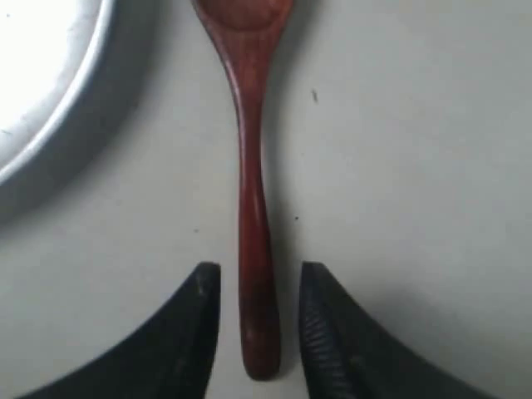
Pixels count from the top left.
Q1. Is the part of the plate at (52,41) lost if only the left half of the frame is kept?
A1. No

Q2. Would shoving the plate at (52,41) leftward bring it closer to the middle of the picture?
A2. No

